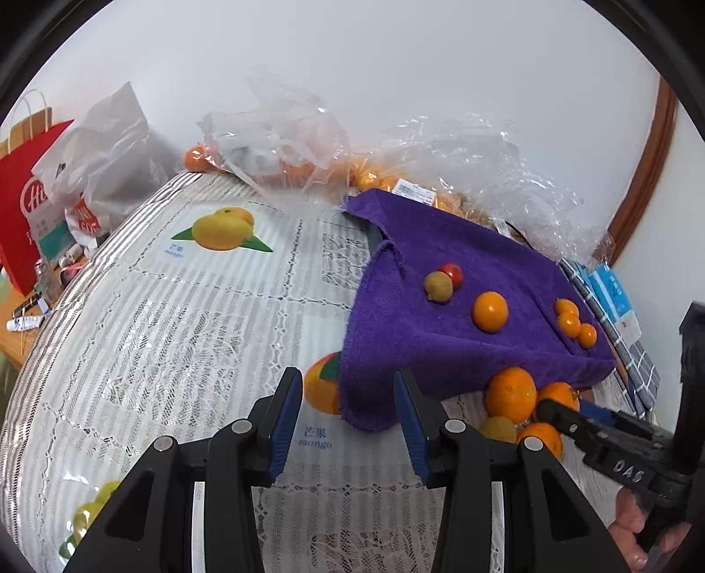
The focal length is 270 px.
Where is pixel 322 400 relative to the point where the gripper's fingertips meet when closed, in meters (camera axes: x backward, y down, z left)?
(-0.011, 0.017, 0.014)

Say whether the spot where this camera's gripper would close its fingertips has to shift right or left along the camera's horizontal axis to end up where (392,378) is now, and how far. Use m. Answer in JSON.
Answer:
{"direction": "right", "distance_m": 0.023}

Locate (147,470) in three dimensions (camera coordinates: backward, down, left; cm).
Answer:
(-4.9, 4.6, 5.6)

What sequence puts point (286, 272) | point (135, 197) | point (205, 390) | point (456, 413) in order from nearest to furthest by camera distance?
point (205, 390), point (456, 413), point (286, 272), point (135, 197)

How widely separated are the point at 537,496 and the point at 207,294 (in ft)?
0.649

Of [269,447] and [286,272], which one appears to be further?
[286,272]

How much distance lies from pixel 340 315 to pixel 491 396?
0.389 ft

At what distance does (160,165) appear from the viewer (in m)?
0.328

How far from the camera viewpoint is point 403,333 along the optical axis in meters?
0.140

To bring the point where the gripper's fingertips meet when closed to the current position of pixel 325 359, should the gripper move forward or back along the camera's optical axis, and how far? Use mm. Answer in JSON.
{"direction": "forward", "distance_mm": 30}

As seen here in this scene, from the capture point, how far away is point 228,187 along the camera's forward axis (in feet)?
0.896

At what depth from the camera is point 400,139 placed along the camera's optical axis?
36.5cm

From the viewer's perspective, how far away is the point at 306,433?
0.126m

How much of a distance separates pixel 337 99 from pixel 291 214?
0.797ft

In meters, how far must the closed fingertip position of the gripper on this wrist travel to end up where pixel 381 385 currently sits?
0.018

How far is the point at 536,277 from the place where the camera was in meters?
0.331

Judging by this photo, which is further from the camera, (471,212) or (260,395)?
(471,212)

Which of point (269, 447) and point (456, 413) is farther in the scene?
point (456, 413)

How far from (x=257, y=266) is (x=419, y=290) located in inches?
5.27

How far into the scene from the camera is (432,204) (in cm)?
34.5

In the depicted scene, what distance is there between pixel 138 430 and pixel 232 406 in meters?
0.055

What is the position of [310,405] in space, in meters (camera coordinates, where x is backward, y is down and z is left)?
(-0.138, 0.053, 0.020)

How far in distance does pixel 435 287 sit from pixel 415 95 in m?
0.344

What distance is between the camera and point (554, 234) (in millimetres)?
421

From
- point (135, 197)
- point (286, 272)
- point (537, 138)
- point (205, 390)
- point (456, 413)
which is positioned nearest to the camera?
point (205, 390)

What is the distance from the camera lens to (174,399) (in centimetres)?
11.3

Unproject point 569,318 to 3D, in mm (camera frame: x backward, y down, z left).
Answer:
(-246, 15, -266)
